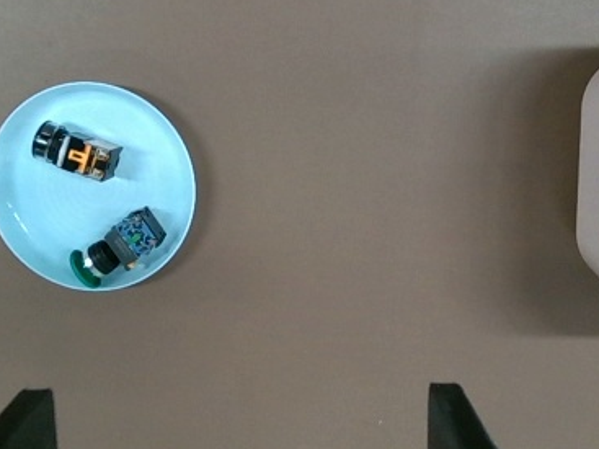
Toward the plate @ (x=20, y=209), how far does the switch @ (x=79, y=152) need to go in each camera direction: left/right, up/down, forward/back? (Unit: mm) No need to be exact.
68 millimetres to the left, then 51 millimetres down, then 43 millimetres forward
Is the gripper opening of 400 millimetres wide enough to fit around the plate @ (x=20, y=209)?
yes
